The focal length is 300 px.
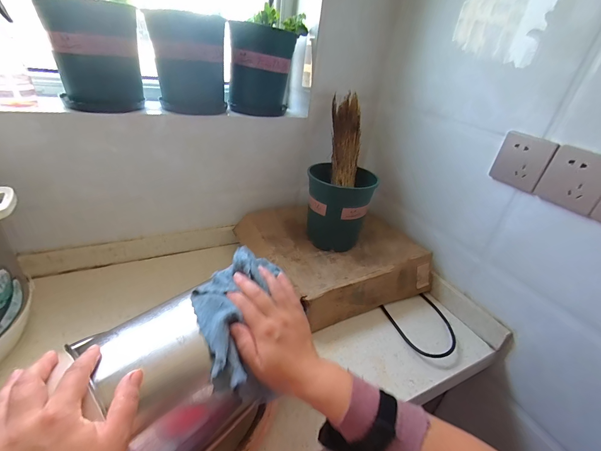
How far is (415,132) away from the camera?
0.726m

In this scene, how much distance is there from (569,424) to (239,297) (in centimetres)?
63.6

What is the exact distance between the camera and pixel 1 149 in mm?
545

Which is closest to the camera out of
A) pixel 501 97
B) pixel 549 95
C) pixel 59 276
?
pixel 549 95

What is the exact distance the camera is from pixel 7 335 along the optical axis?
1.699ft

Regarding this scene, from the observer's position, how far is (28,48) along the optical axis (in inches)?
20.45

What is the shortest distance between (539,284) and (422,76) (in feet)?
1.635

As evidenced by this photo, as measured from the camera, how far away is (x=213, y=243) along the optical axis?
797 mm

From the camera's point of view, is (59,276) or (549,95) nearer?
(549,95)

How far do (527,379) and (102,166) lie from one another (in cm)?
97.6

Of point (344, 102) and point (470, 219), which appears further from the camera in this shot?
point (344, 102)

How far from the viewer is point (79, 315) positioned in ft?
1.880

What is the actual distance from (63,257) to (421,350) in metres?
0.773

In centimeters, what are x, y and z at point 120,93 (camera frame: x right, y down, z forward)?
(-36.1, -26.4, 60.1)

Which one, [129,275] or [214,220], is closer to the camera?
[129,275]

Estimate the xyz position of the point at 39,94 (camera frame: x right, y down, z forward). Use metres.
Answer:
(-0.479, -0.239, 0.548)

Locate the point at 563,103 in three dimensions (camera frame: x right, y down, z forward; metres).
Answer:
(0.433, -0.201, 0.492)

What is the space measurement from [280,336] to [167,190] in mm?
512

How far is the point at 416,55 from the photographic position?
706 millimetres

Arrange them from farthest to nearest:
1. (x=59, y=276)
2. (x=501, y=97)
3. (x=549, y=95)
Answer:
1. (x=59, y=276)
2. (x=501, y=97)
3. (x=549, y=95)

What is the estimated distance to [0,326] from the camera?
45.0 centimetres

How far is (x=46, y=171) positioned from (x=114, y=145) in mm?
134

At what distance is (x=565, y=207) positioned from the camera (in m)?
0.485
